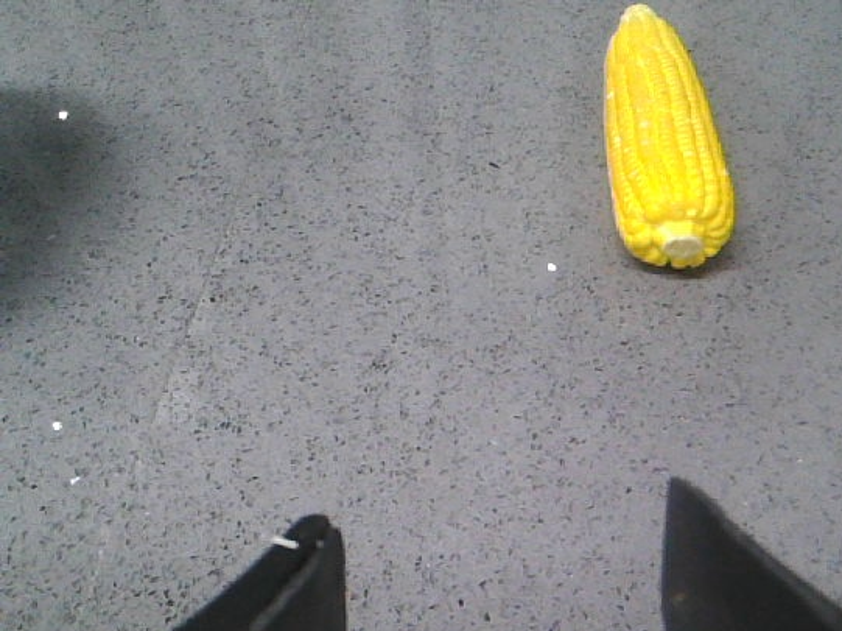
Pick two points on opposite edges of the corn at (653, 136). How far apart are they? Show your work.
True size ≈ 4.8 cm
Edges: (606, 143), (714, 129)
Size in pixels = sqrt((714 - 606)^2 + (143 - 129)^2) = 109 px
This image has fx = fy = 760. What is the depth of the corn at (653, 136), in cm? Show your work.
Distance = focal length * true size / size in pixels = 760 * 4.8 / 109 = 33.5 cm
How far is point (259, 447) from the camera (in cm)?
29.7
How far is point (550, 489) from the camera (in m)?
0.288
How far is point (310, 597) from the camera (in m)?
0.097
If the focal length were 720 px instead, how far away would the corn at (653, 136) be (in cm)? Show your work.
Distance = focal length * true size / size in pixels = 720 * 4.8 / 109 = 31.7 cm
